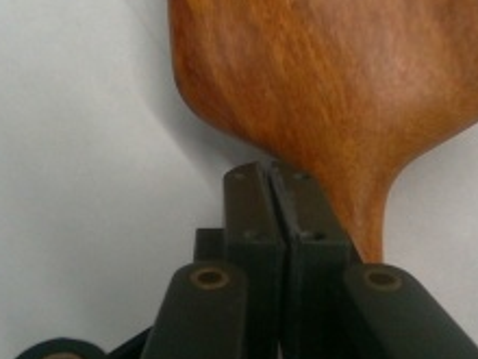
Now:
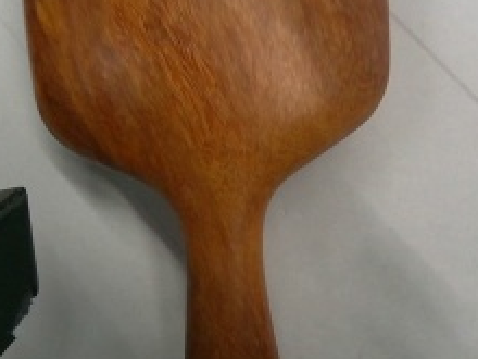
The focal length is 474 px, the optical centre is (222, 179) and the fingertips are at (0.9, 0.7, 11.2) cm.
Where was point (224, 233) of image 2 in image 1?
[351, 208]
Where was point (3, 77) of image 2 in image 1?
[125, 50]
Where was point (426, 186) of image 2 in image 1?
out of view
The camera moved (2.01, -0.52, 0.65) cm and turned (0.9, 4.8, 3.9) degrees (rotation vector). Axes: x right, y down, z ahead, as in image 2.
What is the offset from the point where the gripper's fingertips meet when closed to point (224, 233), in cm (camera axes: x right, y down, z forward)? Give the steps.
In image 1: (351, 208)
Lens distortion: small
With the camera's turn undone = (351, 208) rotated by (-0.9, -4.8, -3.9) degrees = (311, 208)
Shift in x = 311 - 224 = 87 px
Pixels from centre = 311 - 222 = 89 px
Depth = (focal length × move right - pixels from centre × move ahead) / shift = (474 × 2.01 - 89 × 0.65) / 87 = (952.74 - 57.85) / 87 = 894.89 / 87 = 10.3 cm
Right of the camera = (x - centre x) × depth / focal length = (224 - 222) × 10.3 / 474 = 0.0 cm
Down from the camera = (y - centre y) × depth / focal length = (233 - 179) × 10.3 / 474 = 1.2 cm
Offset = (right, down, depth) - fingertips = (0.0, 1.2, 10.3) - (0.9, 0.7, 11.2) = (-0.9, 0.5, -0.9) cm
Is that point where the fingertips would close? yes
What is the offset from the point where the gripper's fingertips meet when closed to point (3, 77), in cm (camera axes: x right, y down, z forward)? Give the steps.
In image 1: (125, 50)
Lens distortion: small
With the camera's turn undone = (125, 50) rotated by (-0.9, -4.8, -3.9) degrees = (75, 64)
Shift in x = 75 - 3 = 72 px
Pixels from centre = 75 - 222 = -147 px
Depth = (focal length × move right - pixels from centre × move ahead) / shift = (474 × 2.01 - (-147) × 0.65) / 72 = (952.74 - (-95.55)) / 72 = 1048.29 / 72 = 14.6 cm
Right of the camera = (x - centre x) × depth / focal length = (3 - 222) × 14.6 / 474 = -6.7 cm
Down from the camera = (y - centre y) × depth / focal length = (77 - 179) × 14.6 / 474 = -3.1 cm
Offset = (right, down, depth) - fingertips = (-6.7, -3.1, 14.6) - (0.9, 0.7, 11.2) = (-7.6, -3.8, 3.4) cm
Is that point where the fingertips would close? no
